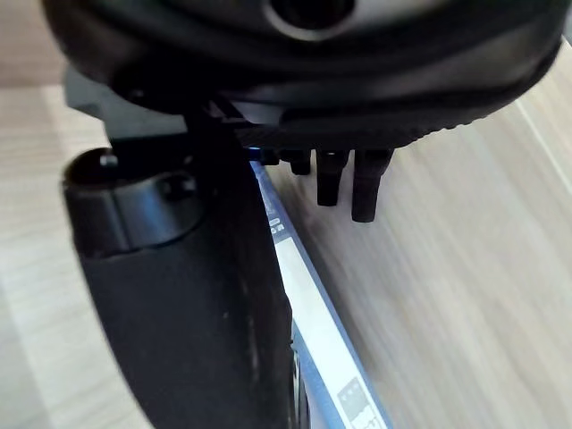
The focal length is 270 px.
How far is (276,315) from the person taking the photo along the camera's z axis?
0.256ft

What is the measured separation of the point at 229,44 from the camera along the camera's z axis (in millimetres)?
43

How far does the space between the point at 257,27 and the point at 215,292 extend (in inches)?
1.90

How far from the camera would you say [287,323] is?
8.8cm

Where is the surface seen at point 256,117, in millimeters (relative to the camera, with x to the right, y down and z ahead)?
(-8, -22, 59)

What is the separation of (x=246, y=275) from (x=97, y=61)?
0.049 m

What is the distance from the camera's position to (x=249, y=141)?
7.8 cm

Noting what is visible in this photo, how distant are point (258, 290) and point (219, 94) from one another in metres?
0.045

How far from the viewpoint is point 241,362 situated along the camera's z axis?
0.062m

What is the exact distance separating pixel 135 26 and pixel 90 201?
28mm

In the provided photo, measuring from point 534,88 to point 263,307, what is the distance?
0.473 ft

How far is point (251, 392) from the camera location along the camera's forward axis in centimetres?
6.5

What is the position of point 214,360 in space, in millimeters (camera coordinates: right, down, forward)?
(-17, 31, 59)

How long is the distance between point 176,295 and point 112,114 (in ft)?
0.122

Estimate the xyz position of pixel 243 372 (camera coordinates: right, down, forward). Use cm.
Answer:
(-1.1, 3.6, 6.3)

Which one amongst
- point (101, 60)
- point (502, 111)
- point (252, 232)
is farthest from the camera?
point (502, 111)

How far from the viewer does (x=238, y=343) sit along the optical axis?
6.1 centimetres

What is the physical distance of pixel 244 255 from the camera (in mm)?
62

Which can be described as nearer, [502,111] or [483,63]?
[483,63]

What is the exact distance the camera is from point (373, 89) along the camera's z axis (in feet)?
0.163

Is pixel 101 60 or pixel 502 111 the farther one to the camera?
pixel 502 111

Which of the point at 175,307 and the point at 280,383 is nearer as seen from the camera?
the point at 175,307

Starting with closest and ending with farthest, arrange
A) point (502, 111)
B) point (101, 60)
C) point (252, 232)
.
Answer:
point (101, 60) → point (252, 232) → point (502, 111)
